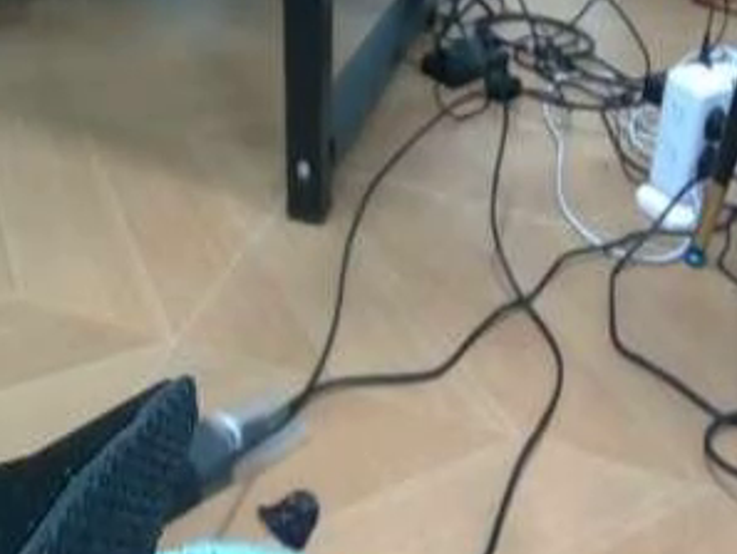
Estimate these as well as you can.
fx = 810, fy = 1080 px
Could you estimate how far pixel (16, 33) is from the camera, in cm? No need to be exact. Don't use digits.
one hundred fifty-nine centimetres
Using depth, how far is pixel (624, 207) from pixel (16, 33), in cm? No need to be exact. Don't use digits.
one hundred thirteen centimetres
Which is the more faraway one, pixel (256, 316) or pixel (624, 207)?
pixel (624, 207)
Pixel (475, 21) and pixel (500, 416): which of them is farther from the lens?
pixel (475, 21)
